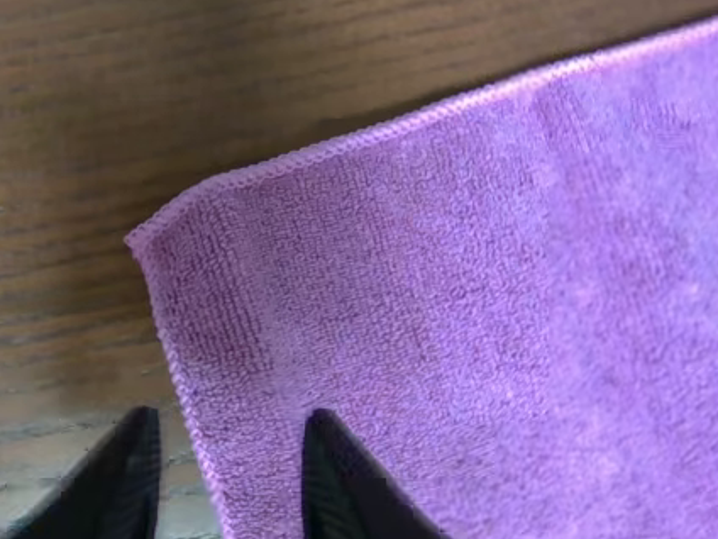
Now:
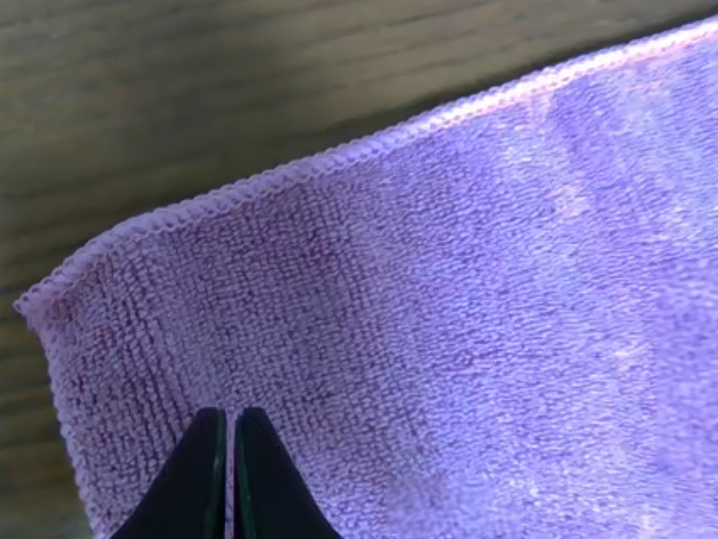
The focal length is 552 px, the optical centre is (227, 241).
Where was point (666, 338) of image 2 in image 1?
[616, 282]
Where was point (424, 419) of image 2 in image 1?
[426, 335]
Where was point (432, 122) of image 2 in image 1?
[439, 111]
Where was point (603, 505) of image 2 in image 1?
[562, 406]
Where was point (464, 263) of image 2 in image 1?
[461, 219]
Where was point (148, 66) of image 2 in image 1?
[222, 63]
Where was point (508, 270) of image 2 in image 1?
[495, 225]
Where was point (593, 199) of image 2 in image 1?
[563, 173]
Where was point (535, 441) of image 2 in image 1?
[512, 356]
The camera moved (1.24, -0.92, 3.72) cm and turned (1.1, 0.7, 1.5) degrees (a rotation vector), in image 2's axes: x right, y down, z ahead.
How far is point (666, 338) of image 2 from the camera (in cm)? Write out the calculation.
In image 1: (616, 282)
Lens distortion: small
Corrected for the turn = (616, 282) rotated by (-1.1, -0.7, -1.5) degrees = (608, 282)
Parallax in x = 608 - 666 = -58 px
Pixels from centre = 608 - 227 = 381 px
Depth = (focal length × move right - pixels from centre × move ahead) / parallax = (552 × 1.24 - 381 × 3.72) / (-58) = (684.48 - 1417.32) / (-58) = -732.84 / (-58) = 12.6 cm
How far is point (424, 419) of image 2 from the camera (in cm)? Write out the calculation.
In image 1: (426, 335)
Lens distortion: small
Corrected for the turn = (426, 335) rotated by (-1.1, -0.7, -1.5) degrees = (422, 340)
Parallax in y = 340 - 419 = -79 px
Pixels from centre = 340 - 241 = 99 px
Depth = (focal length × move down - pixels from centre × move ahead) / parallax = (552 × (-0.92) - 99 × 3.72) / (-79) = (-507.84 - 368.28) / (-79) = -876.12 / (-79) = 11.1 cm
